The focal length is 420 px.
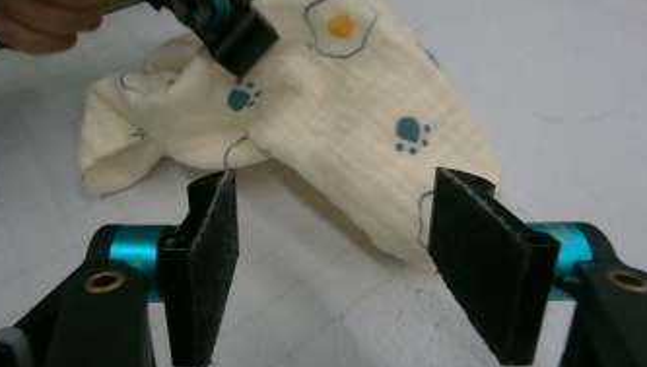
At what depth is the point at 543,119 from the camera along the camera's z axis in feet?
0.766

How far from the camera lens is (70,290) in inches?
2.47

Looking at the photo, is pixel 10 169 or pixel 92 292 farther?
pixel 10 169

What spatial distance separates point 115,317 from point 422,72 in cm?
13.4

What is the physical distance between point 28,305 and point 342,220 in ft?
0.441

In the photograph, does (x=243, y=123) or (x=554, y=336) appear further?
(x=243, y=123)

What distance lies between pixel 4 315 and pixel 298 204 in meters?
0.128

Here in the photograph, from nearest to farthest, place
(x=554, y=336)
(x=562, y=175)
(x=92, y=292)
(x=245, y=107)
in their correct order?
1. (x=92, y=292)
2. (x=554, y=336)
3. (x=245, y=107)
4. (x=562, y=175)

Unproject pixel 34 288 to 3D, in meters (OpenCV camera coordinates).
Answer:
(-0.121, 0.044, 0.166)

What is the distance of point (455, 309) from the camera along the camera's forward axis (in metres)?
0.157

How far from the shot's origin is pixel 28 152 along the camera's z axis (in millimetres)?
227

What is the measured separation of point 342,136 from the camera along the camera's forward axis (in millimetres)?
162

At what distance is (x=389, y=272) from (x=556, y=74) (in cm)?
17.7

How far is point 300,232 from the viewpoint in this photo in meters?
0.184

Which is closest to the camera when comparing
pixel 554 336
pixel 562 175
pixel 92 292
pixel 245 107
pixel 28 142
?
pixel 92 292

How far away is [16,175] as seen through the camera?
214mm

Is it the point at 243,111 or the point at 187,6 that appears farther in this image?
the point at 243,111

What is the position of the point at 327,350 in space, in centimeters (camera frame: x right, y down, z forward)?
(0.1, 5.8, 14.7)

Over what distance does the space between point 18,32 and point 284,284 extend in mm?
171

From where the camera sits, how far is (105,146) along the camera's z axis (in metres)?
0.186

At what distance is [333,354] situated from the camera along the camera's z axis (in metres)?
0.146

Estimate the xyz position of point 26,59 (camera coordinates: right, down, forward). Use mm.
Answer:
(-227, -95, 305)

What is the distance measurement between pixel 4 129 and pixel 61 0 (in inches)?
4.33
